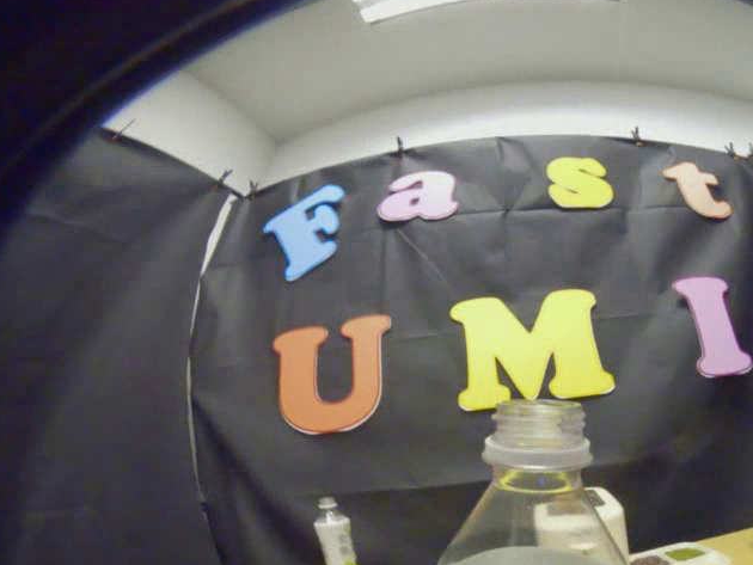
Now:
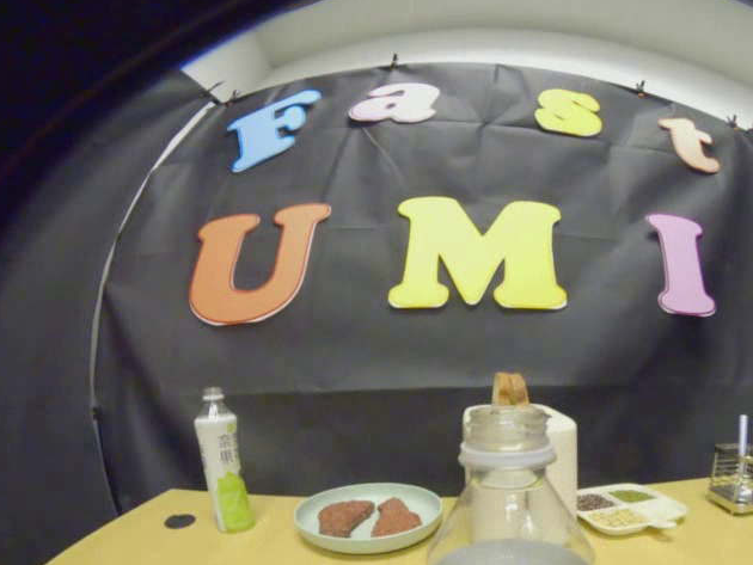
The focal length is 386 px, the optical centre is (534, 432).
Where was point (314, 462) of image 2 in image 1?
[416, 546]
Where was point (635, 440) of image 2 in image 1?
[689, 504]
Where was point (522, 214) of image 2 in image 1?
[561, 304]
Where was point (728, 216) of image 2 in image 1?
[749, 259]
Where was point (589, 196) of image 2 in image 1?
[618, 271]
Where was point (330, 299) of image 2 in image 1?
[408, 406]
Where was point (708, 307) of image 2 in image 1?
[745, 364]
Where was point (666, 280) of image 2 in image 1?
[701, 345]
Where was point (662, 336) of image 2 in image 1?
[706, 398]
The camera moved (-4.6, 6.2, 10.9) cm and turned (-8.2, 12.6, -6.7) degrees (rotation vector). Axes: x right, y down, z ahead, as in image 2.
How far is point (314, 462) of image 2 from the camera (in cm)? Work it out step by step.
Same point in image 1: (416, 546)
Lens distortion: too large to triangulate
Depth by eye ≈ 57.9 cm
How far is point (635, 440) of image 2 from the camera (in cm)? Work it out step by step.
Same point in image 1: (689, 504)
Lens distortion: too large to triangulate
Depth by eye ≈ 76.1 cm
